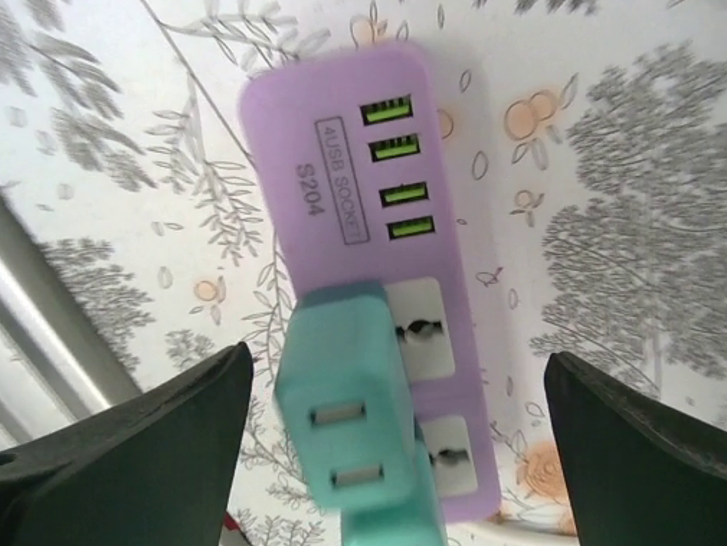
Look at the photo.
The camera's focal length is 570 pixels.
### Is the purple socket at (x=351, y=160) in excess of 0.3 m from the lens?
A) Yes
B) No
B

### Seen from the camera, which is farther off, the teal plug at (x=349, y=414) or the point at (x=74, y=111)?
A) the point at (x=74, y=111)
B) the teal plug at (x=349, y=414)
A

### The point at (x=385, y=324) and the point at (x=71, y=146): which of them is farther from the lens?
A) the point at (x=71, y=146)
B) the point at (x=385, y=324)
A

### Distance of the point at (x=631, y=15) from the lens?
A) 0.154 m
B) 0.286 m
A

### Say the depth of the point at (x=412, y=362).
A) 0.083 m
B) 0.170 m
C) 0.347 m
B

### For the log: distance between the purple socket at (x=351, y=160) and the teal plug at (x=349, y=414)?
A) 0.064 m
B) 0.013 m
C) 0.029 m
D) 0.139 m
A

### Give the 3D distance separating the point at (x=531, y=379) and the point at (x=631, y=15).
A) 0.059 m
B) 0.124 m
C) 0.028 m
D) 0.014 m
B

